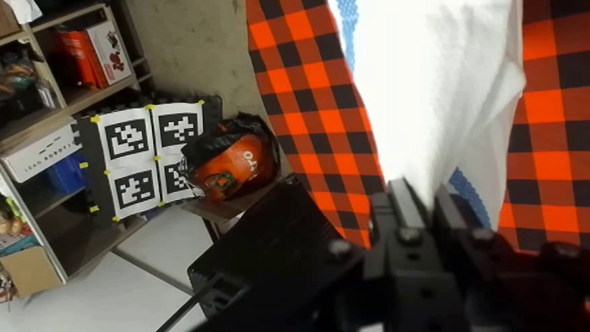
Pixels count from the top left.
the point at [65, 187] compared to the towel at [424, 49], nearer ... the towel at [424, 49]
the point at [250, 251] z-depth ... 1.82 m
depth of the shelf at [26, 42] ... 1.86 m
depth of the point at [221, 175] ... 2.03 m
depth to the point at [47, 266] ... 2.07 m
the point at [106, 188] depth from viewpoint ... 2.18 m
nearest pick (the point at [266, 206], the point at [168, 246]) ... the point at [266, 206]
